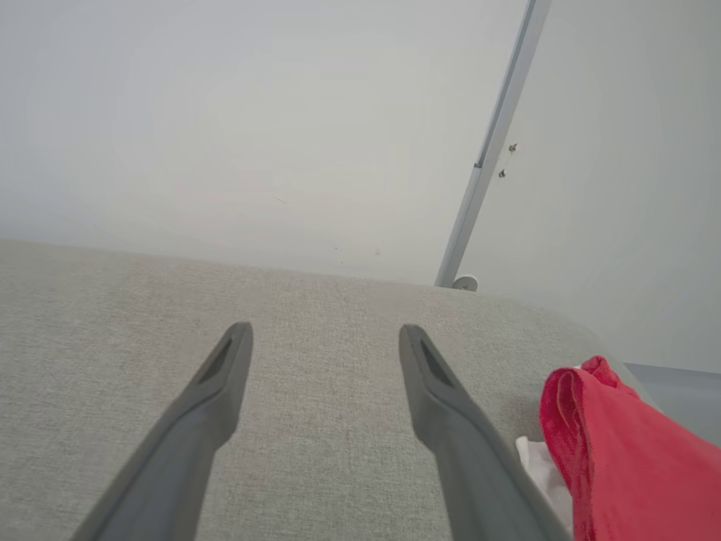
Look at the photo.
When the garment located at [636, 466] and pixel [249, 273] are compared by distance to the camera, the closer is the garment located at [636, 466].
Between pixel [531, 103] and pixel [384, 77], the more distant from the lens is pixel [531, 103].
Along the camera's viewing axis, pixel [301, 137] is 47.6 centimeters out.
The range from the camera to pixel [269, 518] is 18.1 centimeters.
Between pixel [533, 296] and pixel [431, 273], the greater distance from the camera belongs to pixel [533, 296].
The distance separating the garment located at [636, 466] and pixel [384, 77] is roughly 43.4 centimeters.
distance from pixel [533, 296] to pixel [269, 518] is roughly 63.9 centimeters
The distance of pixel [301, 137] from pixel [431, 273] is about 28.2 centimeters.
